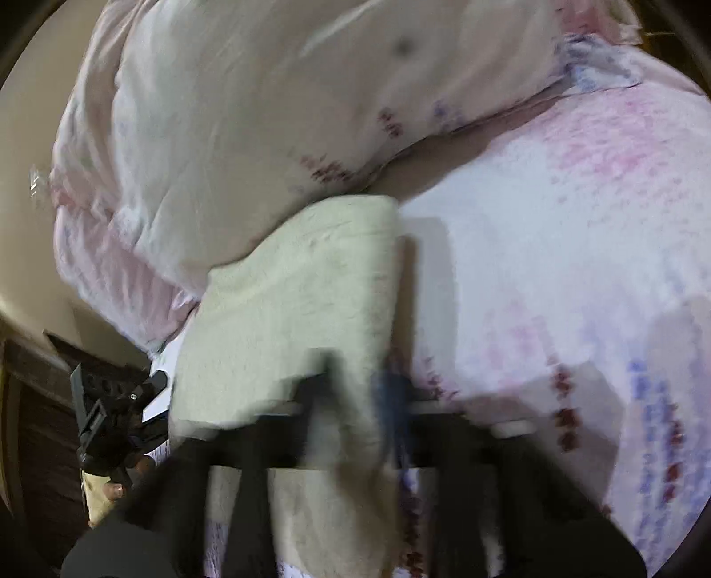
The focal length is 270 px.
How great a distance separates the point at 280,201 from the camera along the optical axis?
0.623ft

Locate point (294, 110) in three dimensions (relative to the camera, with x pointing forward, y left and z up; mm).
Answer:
(123, 32, 99)

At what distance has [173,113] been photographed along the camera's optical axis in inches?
4.36

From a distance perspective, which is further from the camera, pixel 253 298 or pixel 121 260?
pixel 121 260

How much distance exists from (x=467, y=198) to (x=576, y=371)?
0.117 meters

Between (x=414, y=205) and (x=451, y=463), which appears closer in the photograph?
(x=451, y=463)

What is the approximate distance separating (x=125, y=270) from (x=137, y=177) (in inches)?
11.01

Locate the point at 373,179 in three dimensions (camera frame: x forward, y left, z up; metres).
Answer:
(0.215, -0.016, 0.093)

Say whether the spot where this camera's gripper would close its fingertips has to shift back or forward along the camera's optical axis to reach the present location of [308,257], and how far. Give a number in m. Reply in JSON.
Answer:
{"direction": "forward", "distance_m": 0.035}

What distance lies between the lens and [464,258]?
140 millimetres

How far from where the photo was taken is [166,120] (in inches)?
4.52

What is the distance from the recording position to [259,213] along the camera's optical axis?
0.198 meters

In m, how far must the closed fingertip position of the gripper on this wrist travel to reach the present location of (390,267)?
0.052

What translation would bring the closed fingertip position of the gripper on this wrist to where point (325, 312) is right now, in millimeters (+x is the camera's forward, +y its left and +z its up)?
(8, 16, 26)

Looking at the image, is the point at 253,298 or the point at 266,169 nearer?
the point at 266,169

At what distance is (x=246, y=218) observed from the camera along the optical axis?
0.656 ft

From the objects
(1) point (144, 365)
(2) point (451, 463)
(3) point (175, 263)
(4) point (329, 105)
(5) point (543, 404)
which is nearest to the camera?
(2) point (451, 463)

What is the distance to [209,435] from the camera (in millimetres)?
68

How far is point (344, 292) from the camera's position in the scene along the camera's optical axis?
13.5 cm

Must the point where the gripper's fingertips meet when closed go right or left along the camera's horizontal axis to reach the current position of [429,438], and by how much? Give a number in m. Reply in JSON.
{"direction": "right", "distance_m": 0.022}

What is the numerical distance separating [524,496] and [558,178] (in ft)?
0.498

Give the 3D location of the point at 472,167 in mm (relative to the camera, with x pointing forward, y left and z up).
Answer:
(157, -79, 83)

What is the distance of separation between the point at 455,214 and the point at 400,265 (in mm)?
47

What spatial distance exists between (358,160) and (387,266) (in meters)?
0.087

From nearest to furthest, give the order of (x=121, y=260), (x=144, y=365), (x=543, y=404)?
(x=543, y=404) → (x=121, y=260) → (x=144, y=365)

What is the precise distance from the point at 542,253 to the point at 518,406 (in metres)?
0.072

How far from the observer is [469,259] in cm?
13.7
